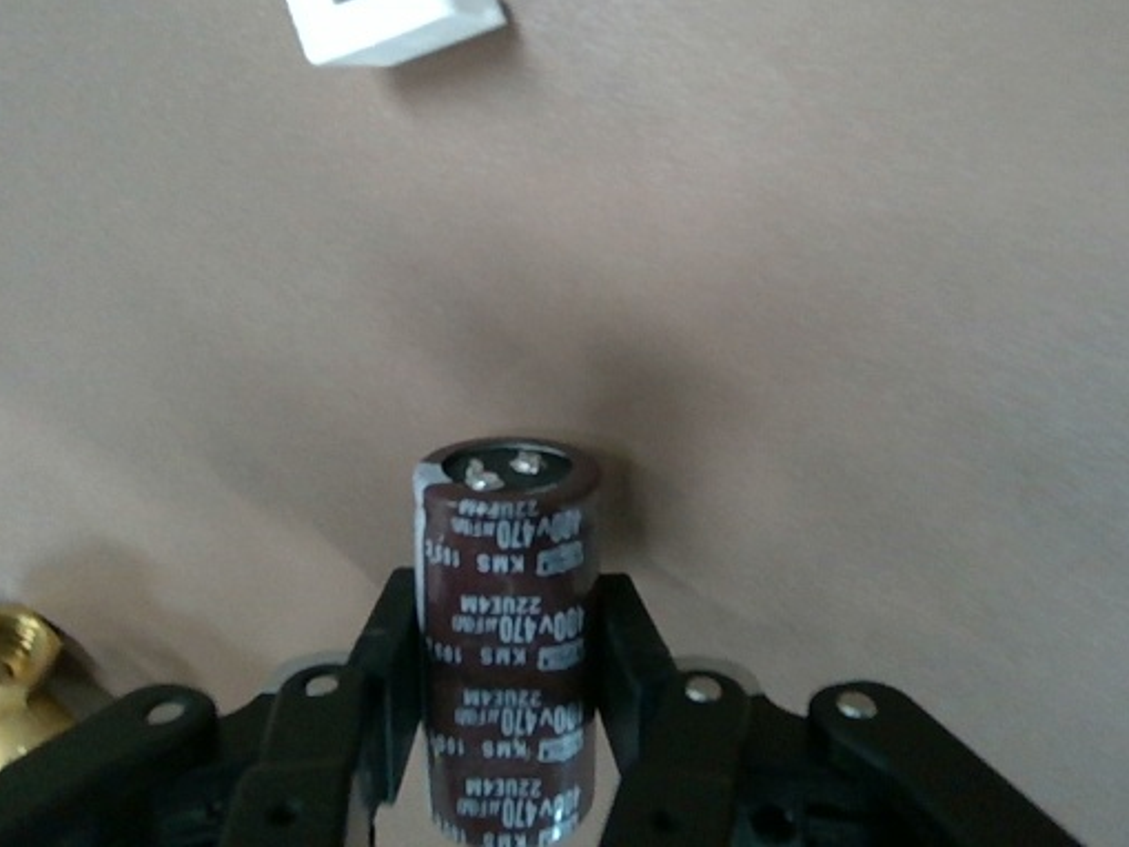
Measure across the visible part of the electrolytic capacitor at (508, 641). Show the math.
Real span ≈ 2.5 cm
Opposite edges: (424, 641), (586, 641)
Span in pixels = 586 - 424 = 162 px
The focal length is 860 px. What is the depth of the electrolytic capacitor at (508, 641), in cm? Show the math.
Depth = focal length * real span / span in pixels = 860 * 2.5 / 162 = 13.3 cm
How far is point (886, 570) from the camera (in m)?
0.156
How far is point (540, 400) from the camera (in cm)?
16.1
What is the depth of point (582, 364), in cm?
15.9
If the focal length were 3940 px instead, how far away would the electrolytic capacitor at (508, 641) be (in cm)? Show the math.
Depth = focal length * real span / span in pixels = 3940 * 2.5 / 162 = 60.8 cm
